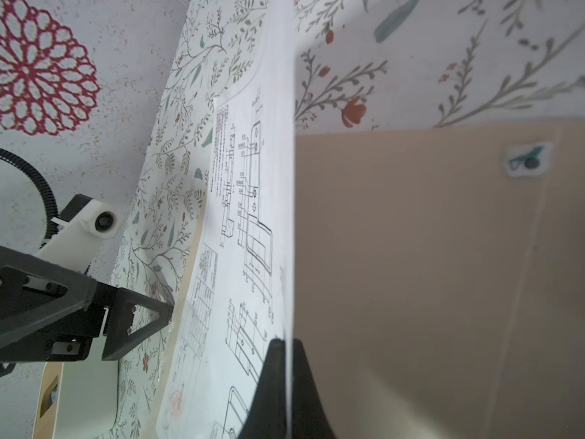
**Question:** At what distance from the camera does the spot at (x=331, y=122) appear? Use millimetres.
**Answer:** 153

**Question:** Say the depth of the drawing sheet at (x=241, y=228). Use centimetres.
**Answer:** 19.2

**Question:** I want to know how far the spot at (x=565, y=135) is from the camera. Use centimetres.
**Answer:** 8.4

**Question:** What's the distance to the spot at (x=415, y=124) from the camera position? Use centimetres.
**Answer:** 11.8

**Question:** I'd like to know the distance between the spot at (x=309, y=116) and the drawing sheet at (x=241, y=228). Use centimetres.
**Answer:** 9.2

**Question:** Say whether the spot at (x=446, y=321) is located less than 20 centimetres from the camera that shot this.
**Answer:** Yes

